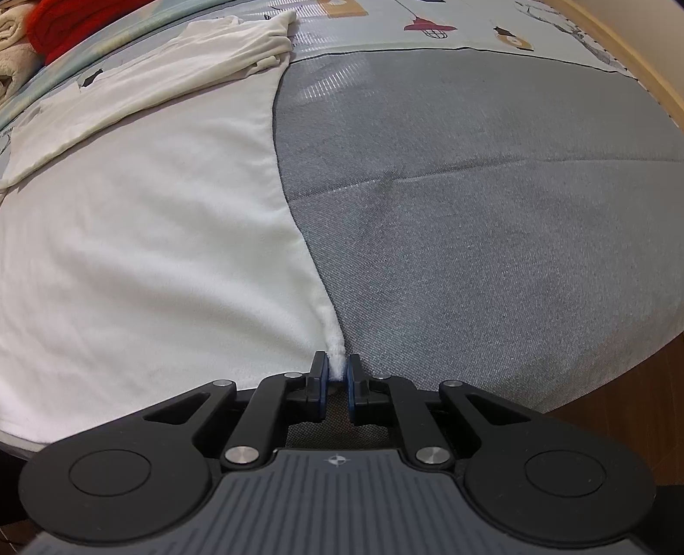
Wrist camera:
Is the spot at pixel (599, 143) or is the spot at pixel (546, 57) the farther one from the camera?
The spot at pixel (546, 57) is the farther one.
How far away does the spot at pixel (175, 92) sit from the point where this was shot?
277 mm or so.
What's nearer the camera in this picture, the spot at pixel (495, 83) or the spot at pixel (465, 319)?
the spot at pixel (465, 319)
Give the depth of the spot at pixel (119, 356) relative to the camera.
Depth: 175 mm.
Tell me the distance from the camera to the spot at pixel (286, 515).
Around 41 mm.
